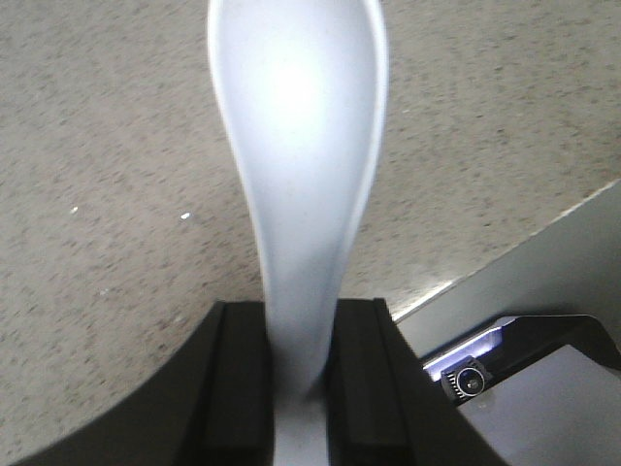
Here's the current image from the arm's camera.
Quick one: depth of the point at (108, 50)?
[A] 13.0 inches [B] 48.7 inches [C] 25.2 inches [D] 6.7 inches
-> [A] 13.0 inches
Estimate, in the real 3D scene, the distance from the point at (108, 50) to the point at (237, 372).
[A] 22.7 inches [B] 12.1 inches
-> [B] 12.1 inches
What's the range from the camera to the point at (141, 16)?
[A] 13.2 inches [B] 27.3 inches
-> [A] 13.2 inches
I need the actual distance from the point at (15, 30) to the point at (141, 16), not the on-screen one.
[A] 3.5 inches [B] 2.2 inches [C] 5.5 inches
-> [A] 3.5 inches
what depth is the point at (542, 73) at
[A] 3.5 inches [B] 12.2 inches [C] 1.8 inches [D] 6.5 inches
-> [B] 12.2 inches
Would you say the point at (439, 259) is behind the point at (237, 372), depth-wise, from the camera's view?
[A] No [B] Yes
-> [B] Yes
